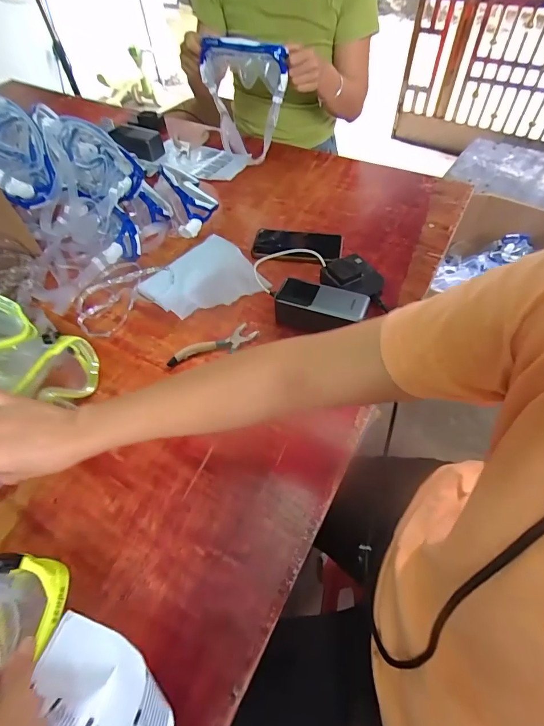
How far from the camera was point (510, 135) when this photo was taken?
2011mm

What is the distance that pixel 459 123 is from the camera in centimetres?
210.8

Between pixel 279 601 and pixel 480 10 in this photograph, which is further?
pixel 480 10

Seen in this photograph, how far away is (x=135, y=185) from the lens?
633 mm

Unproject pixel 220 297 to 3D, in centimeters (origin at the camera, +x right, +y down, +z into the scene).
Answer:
(-8.4, -10.9, 58.9)

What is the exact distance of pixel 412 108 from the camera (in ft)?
7.121

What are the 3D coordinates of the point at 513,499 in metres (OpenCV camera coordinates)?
(0.140, 0.078, 0.216)

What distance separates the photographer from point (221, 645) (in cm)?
34.5

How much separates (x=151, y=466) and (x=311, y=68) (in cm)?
72.4

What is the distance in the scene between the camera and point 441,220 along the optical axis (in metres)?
0.684

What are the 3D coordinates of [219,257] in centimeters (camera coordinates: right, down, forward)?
(-9.0, -18.5, 62.5)

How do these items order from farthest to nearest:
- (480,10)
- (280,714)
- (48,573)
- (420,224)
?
(480,10), (420,224), (280,714), (48,573)

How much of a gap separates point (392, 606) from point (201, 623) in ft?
0.644

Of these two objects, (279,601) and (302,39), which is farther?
(302,39)

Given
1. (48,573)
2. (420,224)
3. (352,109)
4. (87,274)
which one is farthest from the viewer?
(352,109)

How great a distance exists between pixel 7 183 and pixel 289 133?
0.672m

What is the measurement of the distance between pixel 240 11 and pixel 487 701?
120.1cm

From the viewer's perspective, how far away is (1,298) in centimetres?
45.4

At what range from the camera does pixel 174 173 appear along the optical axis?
722 millimetres

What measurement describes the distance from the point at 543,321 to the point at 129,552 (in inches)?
16.42

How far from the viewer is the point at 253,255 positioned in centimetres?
63.9

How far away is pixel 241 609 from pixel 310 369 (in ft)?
0.774

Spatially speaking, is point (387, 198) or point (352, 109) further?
point (352, 109)
